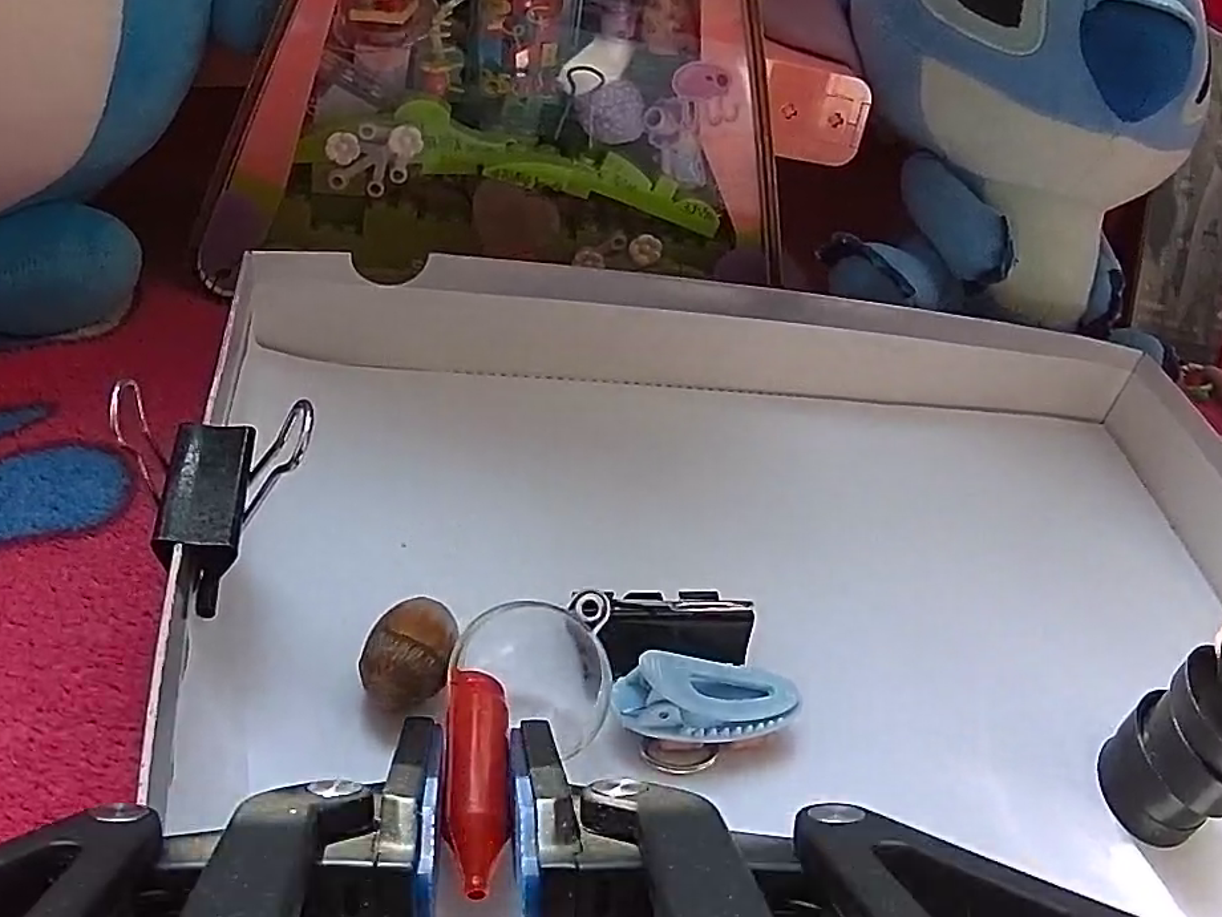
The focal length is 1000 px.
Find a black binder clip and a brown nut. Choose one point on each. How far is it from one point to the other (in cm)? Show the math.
Black binder clip: at (682, 623), depth: about 19.1 cm
Brown nut: at (409, 663), depth: about 17.7 cm
Difference across the image: about 5.2 cm
Depth difference = 19.1 - 17.7 = 1.4 cm
Distance = sqrt(difference across the image^2 + depth difference^2) = sqrt(5.2^2 + 1.4^2) = 5.4 cm
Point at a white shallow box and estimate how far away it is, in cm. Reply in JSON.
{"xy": [887, 517], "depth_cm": 25.2}
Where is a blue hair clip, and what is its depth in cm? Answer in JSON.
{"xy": [708, 703], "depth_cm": 18.1}
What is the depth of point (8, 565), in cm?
19.7
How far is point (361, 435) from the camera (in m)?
0.243
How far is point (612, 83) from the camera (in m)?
0.266
